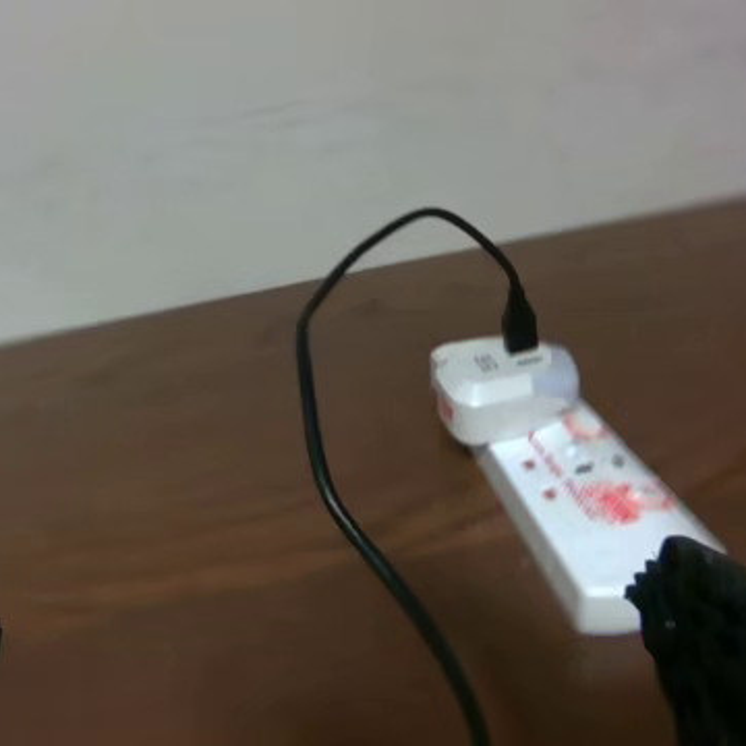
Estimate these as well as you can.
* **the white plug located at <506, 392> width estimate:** 0.068 m.
